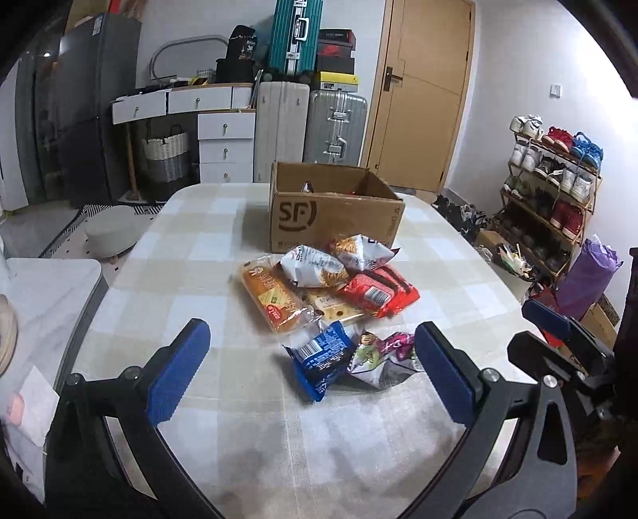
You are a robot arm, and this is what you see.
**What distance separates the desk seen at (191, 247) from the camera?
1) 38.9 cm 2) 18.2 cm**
1)

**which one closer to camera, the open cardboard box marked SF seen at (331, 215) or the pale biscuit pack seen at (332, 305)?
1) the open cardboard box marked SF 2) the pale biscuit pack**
2)

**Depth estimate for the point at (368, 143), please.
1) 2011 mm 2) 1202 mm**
1)

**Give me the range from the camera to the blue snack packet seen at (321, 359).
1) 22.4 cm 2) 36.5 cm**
1)

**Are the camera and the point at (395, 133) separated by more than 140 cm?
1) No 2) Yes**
2)

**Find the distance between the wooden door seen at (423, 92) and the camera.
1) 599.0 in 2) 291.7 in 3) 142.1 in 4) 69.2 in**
4)

